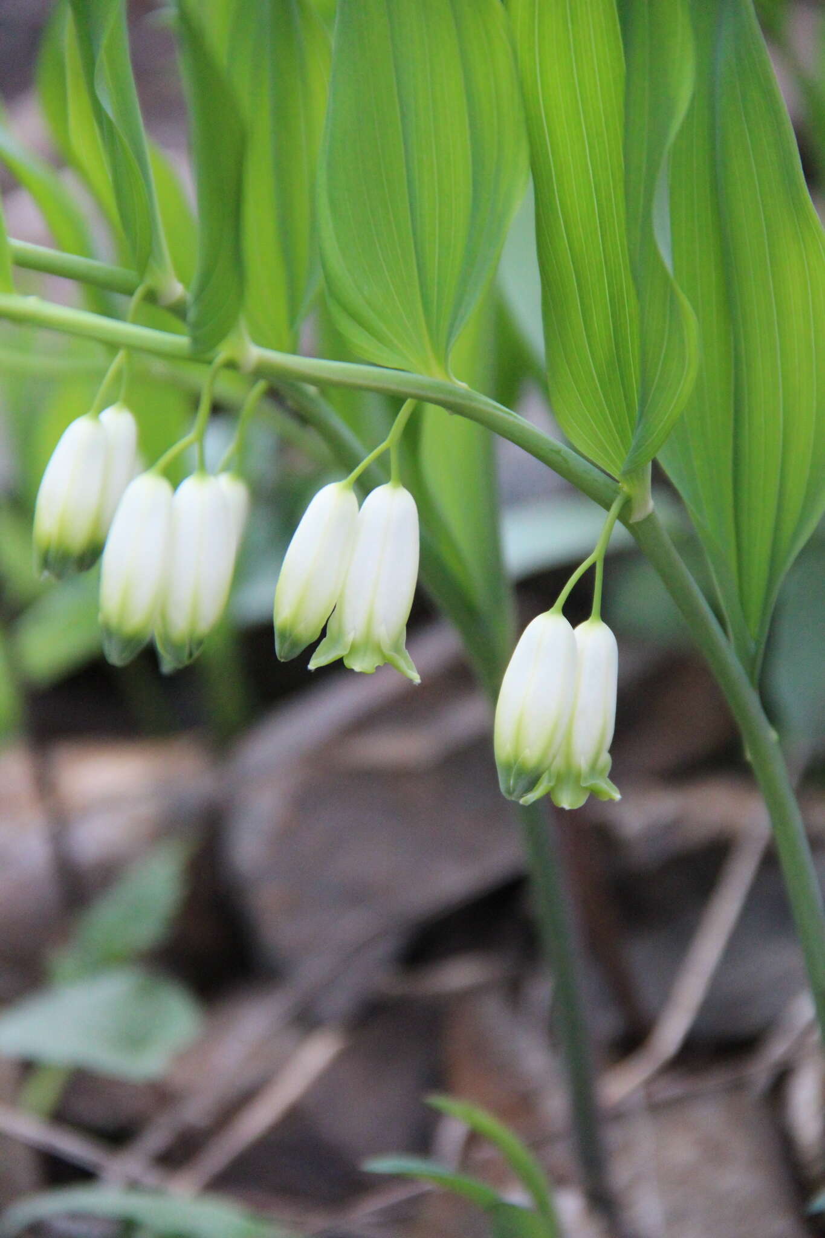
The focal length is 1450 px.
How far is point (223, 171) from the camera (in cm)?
13.9
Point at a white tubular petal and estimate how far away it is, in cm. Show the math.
Location: (136, 560)
Edges: (122, 641), (151, 473)
Size in the image = √((151 − 122)² + (641 − 473)²) = 170 px
Real size ≈ 1.8 cm
Distance from the camera = focal length × real size / size in the image = 1450 × 1.8 / 170 = 15.4 cm
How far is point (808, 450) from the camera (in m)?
0.15
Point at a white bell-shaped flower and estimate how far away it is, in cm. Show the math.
Location: (376, 588)
Edges: (361, 670), (396, 484)
Size in the image = √((396 − 361)² + (670 − 484)²) = 189 px
Real size ≈ 1.9 cm
Distance from the camera = focal length × real size / size in the image = 1450 × 1.9 / 189 = 14.6 cm
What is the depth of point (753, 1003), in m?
0.27
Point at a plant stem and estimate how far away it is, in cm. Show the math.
Location: (567, 997)
Edges: (533, 804), (607, 1216)
Size in the image = √((607 − 533)² + (1216 − 804)²) = 419 px
Real size ≈ 6.0 cm
Distance from the camera = focal length × real size / size in the image = 1450 × 6.0 / 419 = 20.8 cm
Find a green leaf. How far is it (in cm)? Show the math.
Location: (127, 915)
Edges: (61, 983), (191, 848)
Size in the image = √((191 − 61)² + (983 − 848)²) = 187 px
Real size ≈ 3.6 cm
Distance from the camera = focal length × real size / size in the image = 1450 × 3.6 / 187 = 27.9 cm
